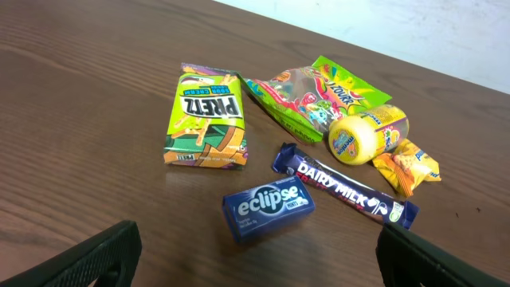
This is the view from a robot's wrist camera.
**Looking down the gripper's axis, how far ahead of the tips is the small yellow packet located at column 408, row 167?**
16.6 centimeters

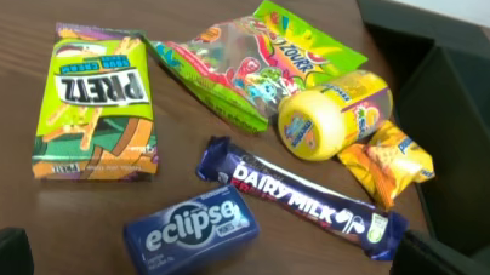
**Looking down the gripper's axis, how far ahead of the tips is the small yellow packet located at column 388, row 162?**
17.6 centimeters

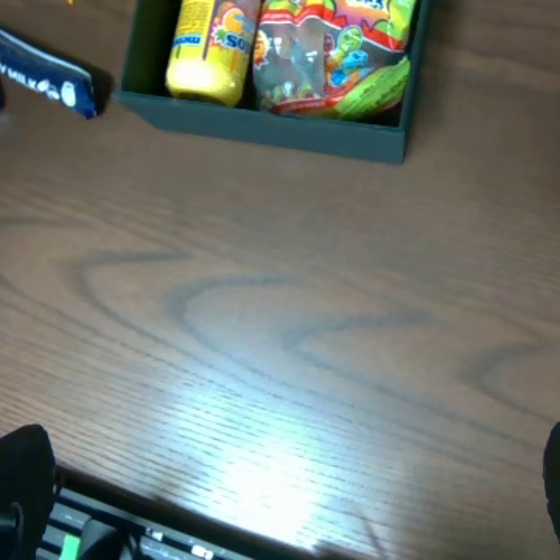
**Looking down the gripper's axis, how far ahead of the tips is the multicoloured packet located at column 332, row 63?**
31.9 centimeters

